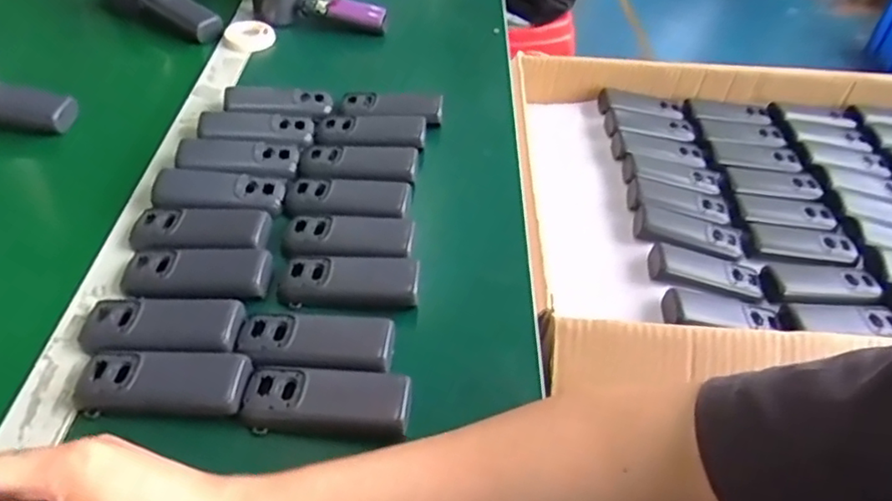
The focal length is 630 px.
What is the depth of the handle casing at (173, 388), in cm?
40.5
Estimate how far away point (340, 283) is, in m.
0.466
